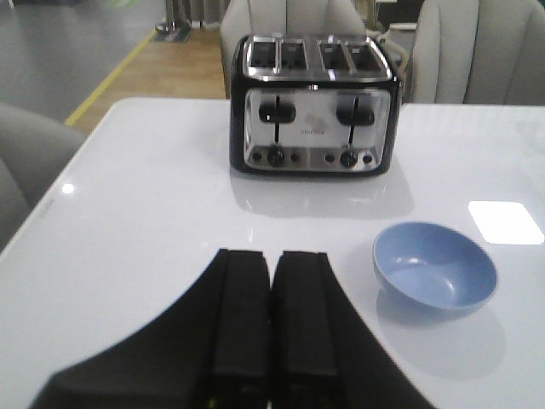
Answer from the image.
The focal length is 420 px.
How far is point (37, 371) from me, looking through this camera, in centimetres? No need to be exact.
42 cm.

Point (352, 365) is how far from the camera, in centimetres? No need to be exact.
7 cm.

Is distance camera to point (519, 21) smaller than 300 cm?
Yes.

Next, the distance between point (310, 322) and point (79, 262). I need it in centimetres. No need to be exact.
53 cm.

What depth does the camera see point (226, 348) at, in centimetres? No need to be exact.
8 cm.

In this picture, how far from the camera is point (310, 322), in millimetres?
85 mm.

